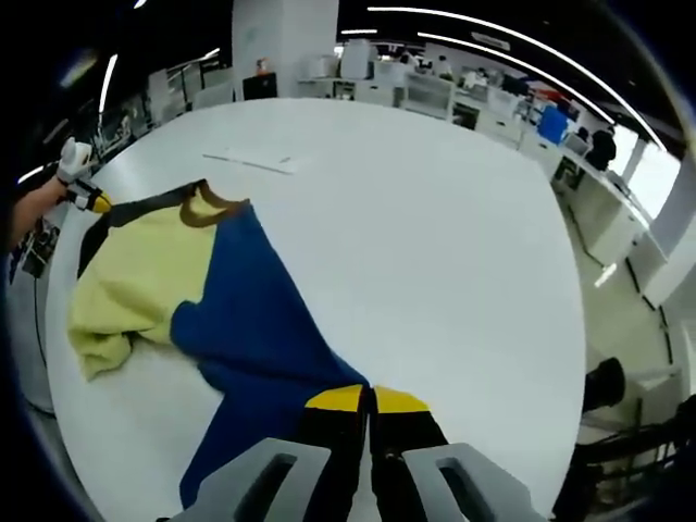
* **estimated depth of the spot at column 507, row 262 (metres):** 0.215
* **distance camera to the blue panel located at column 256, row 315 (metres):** 0.159
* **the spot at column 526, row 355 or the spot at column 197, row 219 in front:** spot at column 526, row 355
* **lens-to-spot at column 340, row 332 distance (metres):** 0.162
